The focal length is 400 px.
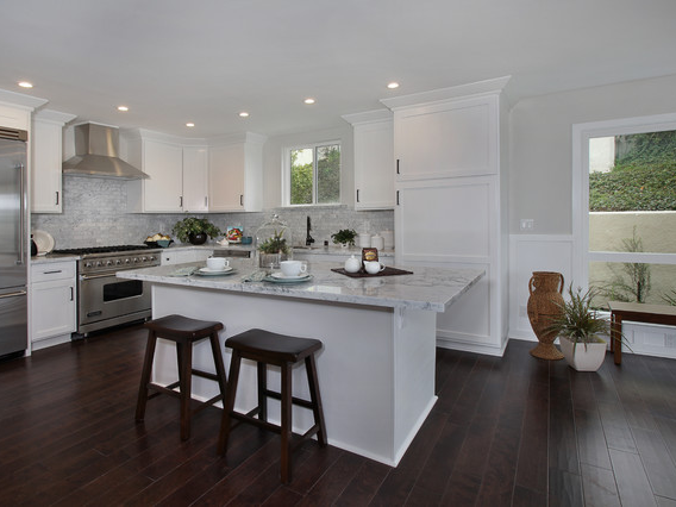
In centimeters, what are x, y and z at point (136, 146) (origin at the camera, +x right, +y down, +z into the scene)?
(-259, -136, 508)

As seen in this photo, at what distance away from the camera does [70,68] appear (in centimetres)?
302

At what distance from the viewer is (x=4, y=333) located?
3.42 metres

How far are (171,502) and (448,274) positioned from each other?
1792 mm

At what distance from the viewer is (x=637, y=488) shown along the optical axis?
6.02 ft

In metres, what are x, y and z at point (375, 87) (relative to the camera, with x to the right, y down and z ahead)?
(0.33, -1.47, 3.57)

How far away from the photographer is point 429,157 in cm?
385

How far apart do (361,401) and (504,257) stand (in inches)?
95.6

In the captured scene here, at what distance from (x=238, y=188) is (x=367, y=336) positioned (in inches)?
155

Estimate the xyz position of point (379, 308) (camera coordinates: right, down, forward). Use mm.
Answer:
(202, 273, 1989)

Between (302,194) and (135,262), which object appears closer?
(135,262)

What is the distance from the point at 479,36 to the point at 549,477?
101 inches

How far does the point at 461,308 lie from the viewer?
3.79 metres

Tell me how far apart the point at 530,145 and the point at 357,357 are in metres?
3.10

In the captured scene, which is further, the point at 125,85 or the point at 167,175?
the point at 167,175

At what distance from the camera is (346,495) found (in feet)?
5.79

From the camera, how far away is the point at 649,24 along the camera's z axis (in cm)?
256

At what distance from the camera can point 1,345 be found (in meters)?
3.40

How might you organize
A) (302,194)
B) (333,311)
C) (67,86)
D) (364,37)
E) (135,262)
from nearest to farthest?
(333,311) < (364,37) < (67,86) < (135,262) < (302,194)

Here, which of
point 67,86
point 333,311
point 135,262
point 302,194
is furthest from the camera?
point 302,194

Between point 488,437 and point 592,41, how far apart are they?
2663 millimetres

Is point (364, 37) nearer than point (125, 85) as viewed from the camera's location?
Yes

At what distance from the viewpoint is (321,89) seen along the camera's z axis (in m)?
3.62
